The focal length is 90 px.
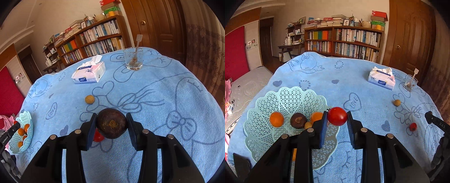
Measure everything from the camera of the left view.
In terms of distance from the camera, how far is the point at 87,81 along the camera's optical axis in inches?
12.63

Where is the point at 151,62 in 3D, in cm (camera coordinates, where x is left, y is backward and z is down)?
(-16.1, -31.1, -12.2)

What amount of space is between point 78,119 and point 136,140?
0.616 feet

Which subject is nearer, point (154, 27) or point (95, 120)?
point (95, 120)

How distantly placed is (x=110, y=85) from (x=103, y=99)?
60mm

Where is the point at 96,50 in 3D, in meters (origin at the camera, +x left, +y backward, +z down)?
(0.259, -1.315, -0.707)

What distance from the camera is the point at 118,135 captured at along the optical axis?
0.100m

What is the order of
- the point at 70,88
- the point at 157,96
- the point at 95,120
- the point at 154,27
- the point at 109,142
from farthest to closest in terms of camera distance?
the point at 154,27 → the point at 70,88 → the point at 157,96 → the point at 109,142 → the point at 95,120

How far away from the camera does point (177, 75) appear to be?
0.204 metres

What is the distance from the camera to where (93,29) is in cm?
105.9

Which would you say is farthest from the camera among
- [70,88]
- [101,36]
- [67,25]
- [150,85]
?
[67,25]

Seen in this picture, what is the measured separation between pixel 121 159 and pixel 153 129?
8.1 cm

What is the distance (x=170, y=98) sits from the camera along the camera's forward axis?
0.569 ft

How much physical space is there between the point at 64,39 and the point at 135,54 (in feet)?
5.686

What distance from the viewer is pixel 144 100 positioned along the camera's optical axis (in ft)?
0.656

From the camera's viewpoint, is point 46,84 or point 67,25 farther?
point 67,25

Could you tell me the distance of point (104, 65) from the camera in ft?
1.143

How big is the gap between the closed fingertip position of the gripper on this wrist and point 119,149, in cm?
6.9

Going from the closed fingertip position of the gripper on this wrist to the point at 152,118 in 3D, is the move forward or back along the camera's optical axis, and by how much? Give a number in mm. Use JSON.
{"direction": "forward", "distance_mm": 31}

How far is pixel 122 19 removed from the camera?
0.864 metres

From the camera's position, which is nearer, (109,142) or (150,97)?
(109,142)

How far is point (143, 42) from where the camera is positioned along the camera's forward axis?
1058 millimetres

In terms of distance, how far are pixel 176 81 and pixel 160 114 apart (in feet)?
0.381

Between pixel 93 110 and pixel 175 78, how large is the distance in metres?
0.253

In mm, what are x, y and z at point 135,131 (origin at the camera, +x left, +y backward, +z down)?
(-23, -76, 38)

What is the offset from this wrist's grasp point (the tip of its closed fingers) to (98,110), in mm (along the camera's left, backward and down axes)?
(35, -89, 10)

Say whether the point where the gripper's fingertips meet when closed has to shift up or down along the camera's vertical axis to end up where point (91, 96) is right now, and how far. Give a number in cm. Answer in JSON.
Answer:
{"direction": "up", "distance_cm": 2.7}
